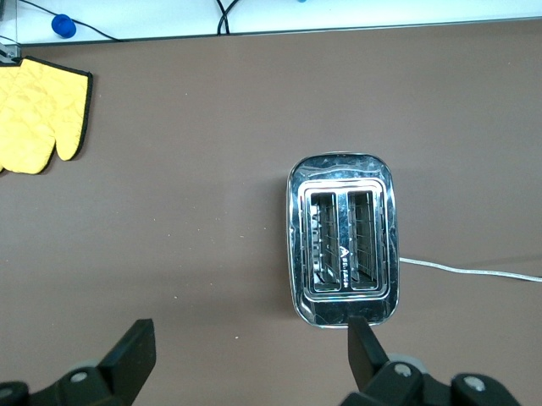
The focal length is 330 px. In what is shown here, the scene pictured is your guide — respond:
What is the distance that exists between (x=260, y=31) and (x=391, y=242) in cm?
48.8

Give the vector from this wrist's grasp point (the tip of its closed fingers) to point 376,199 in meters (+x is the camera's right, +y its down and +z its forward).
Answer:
(0.155, -0.067, 0.293)

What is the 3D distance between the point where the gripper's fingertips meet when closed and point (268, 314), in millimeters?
492

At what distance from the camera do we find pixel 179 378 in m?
0.629

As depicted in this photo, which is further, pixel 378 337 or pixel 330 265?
pixel 378 337

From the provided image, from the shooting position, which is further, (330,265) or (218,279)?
(218,279)

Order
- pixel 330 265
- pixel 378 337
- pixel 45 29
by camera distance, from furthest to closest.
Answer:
1. pixel 45 29
2. pixel 378 337
3. pixel 330 265

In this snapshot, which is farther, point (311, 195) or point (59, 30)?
point (59, 30)

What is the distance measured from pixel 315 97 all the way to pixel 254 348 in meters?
0.504

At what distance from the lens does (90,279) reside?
641 millimetres

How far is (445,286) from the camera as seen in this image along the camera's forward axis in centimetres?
62.6

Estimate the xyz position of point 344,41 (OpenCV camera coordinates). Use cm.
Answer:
(14.3, -32.6, 65.3)

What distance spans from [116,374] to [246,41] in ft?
2.191

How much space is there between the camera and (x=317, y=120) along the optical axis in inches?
25.44

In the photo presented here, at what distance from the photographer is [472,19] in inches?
25.50

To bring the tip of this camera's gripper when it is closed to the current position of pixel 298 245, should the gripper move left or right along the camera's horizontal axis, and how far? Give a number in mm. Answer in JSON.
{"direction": "right", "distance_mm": 46}

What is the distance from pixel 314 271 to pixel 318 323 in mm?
71

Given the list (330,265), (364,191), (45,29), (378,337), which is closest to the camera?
(364,191)

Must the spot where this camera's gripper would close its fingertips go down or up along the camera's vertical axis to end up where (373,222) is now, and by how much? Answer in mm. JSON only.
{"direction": "up", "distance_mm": 33}

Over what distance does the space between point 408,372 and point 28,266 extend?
760mm

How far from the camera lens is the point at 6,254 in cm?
64.6

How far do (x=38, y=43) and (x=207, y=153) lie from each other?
0.422m

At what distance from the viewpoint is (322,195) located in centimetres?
47.1

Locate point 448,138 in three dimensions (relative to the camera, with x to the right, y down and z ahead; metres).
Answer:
(0.344, -0.130, 0.638)

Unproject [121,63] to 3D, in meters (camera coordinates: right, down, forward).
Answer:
(-0.309, -0.288, 0.662)

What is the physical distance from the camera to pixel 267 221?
0.639 meters

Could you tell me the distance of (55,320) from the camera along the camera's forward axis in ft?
2.093
